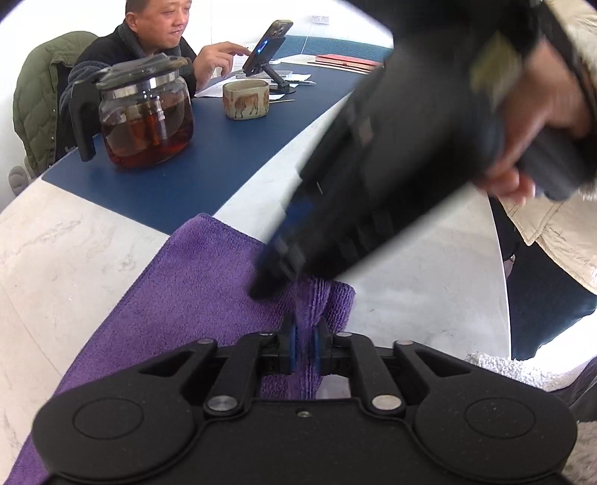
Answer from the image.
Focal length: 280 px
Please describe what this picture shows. A black gripper grasps a purple towel on a white table while a second dark device is held by a person at the right, and a man sits in the background near a glass teapot, a cup and a phone on a stand.
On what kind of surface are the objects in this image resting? The objects are resting on a white marble-patterned table that is partly covered by a dark blue mat.
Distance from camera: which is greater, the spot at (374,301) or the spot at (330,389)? The spot at (374,301)
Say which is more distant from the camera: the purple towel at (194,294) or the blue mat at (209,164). The blue mat
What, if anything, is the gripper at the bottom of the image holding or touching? A purple towel
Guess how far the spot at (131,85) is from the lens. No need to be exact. 22 centimeters
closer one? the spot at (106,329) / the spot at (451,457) The spot at (451,457)
